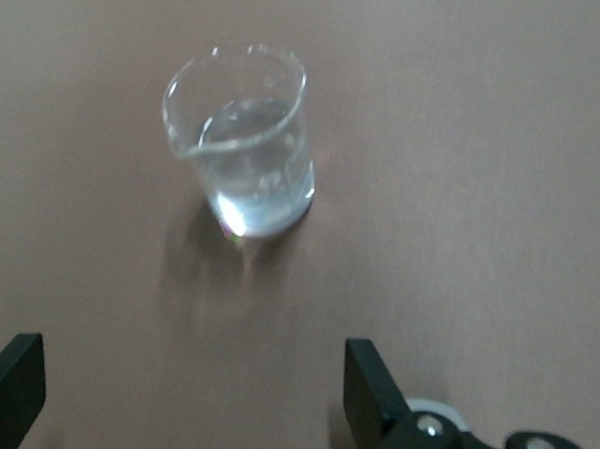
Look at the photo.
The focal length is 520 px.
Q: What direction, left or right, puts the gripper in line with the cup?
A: right
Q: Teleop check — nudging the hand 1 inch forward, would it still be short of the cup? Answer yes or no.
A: No
